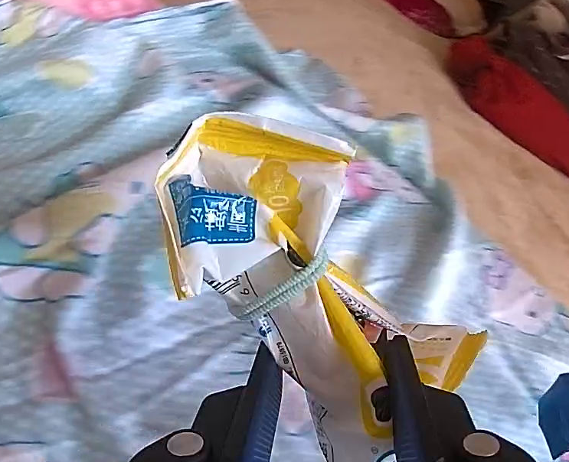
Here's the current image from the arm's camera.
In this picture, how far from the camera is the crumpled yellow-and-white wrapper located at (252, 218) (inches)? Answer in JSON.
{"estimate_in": 4.0}

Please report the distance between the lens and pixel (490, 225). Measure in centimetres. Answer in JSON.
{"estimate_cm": 43.5}

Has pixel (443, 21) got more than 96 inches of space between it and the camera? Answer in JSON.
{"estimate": false}

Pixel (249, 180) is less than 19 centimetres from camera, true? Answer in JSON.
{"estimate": true}

